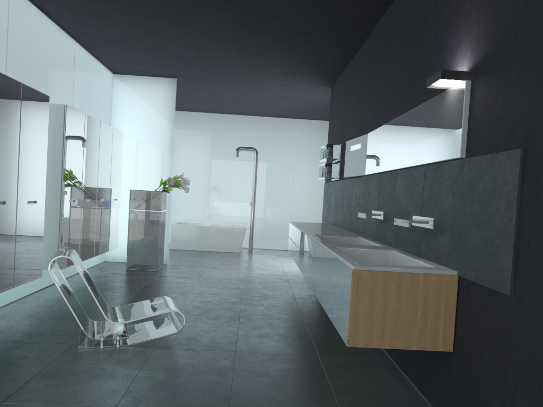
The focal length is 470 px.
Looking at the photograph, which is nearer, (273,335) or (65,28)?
(273,335)

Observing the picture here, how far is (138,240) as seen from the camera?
8.74 m

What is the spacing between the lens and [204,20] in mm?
6200

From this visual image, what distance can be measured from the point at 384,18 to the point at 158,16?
289 cm

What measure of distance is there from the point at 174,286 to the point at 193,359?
129 inches

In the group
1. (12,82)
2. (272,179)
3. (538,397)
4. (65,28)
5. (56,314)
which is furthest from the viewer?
(272,179)

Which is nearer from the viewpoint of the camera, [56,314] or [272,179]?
[56,314]

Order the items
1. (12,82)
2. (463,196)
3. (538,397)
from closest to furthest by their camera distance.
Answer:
(538,397) < (463,196) < (12,82)

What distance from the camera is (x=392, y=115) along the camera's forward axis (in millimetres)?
5061

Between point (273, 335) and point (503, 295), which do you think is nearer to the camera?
point (503, 295)

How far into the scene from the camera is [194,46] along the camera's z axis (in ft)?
24.1

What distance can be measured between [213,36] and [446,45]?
4.04 metres

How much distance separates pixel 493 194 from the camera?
9.17 feet

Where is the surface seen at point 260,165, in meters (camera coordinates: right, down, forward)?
(-0.31, -1.37, 13.38)

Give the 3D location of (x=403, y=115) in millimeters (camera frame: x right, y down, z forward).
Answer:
(1280, -958, 4568)

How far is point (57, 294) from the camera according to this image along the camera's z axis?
6.47 m

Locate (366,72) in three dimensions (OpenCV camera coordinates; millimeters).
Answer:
(1302, -1935, 6430)

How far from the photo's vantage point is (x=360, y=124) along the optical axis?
6.63 meters

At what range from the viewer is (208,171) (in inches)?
525

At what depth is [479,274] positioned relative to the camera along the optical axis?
9.55ft

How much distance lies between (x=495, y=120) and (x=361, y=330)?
1.60m

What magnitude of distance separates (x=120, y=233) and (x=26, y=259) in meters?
4.16

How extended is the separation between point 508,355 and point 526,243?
0.63 m
